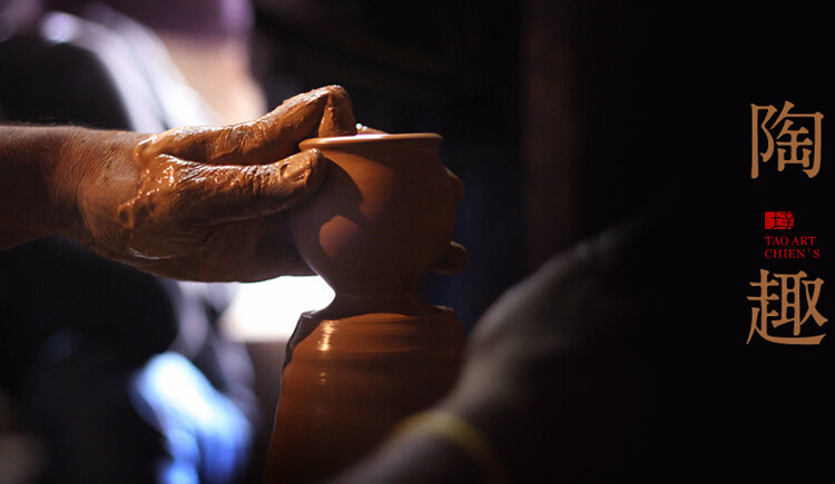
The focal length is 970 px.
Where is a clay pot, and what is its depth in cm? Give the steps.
Pixel: (375, 218)
Endpoints: (344, 316), (402, 136)
Span in pixels = sqrt((402 - 344)^2 + (316 - 136)^2) = 189 px
Real span ≈ 10.0 cm
Distance = focal length * real span / span in pixels = 970 * 10.0 / 189 = 51.3 cm
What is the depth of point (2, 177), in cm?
61.5
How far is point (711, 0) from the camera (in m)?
0.61
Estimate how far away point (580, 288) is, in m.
0.48
